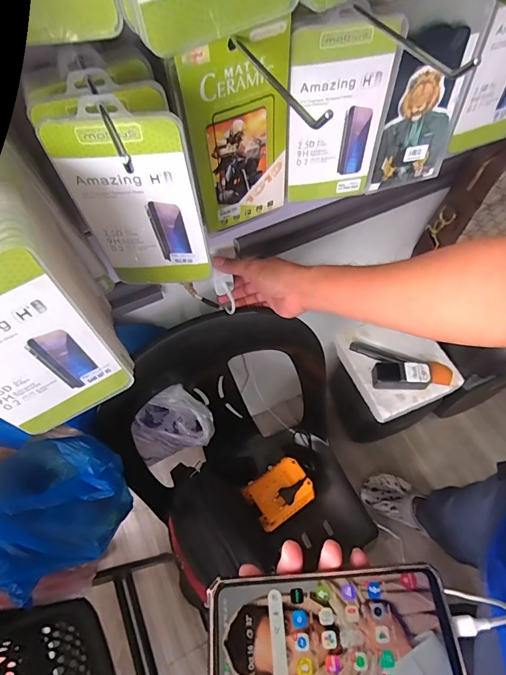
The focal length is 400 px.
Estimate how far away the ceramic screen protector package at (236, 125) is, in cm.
35.2
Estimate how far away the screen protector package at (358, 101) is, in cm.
36.9
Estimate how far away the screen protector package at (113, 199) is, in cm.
31.3
